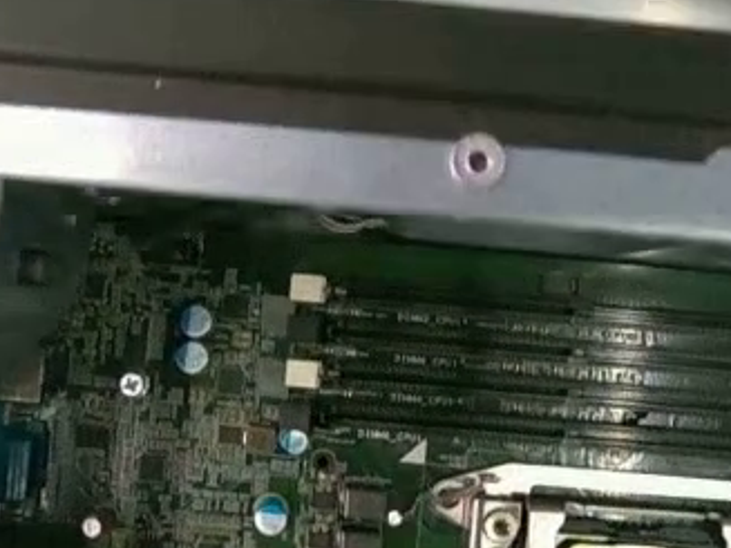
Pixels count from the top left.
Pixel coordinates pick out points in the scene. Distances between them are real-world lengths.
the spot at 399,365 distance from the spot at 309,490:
3.9 centimetres.
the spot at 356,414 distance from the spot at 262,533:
3.7 centimetres.
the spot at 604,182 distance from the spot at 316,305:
13.7 centimetres.
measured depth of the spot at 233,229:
22.4 centimetres.
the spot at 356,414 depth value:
22.5 centimetres.
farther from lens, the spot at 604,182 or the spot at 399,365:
The spot at 399,365.
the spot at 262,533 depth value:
21.5 centimetres.
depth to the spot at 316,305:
21.3 centimetres.
